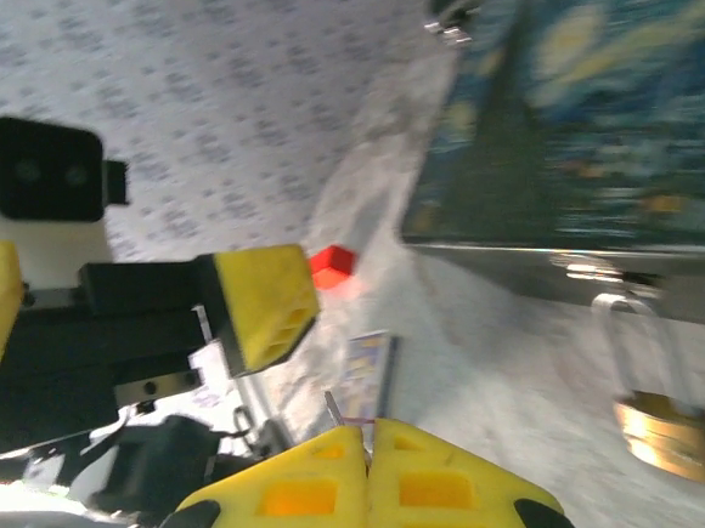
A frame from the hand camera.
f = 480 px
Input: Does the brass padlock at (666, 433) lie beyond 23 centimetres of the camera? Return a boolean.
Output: False
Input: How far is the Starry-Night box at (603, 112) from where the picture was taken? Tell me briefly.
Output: 15.7 centimetres from the camera.
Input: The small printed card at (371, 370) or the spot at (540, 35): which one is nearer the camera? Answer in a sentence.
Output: The spot at (540, 35) is nearer.
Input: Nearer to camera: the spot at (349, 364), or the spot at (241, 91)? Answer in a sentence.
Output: The spot at (349, 364) is nearer.
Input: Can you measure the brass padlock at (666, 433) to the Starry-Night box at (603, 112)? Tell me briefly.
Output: Just about 11.4 centimetres.
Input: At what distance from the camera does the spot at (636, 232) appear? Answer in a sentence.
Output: I'd estimate 13.0 centimetres.
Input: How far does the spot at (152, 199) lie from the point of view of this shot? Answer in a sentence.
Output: It's roughly 65.4 centimetres from the lens.
